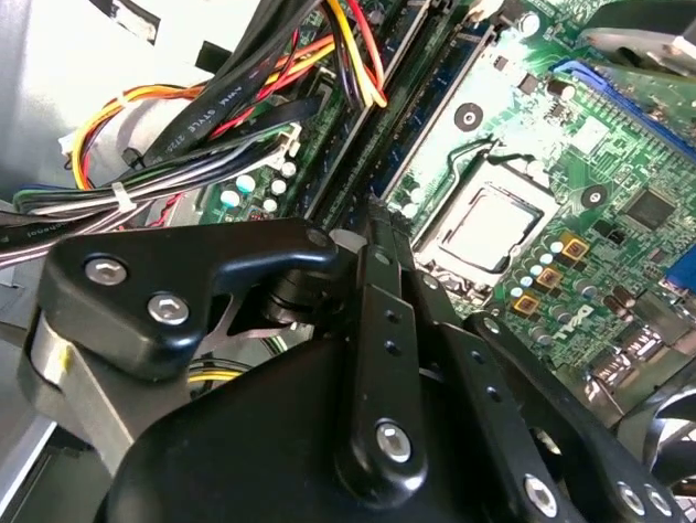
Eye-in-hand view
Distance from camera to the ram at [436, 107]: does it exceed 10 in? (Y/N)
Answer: N
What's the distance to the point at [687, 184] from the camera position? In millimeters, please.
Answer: 201 mm
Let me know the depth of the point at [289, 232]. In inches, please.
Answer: 4.3 in
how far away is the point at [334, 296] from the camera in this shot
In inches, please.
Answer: 4.4 in
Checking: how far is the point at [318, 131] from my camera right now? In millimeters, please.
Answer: 170 mm
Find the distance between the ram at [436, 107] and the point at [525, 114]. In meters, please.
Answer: 0.040 m
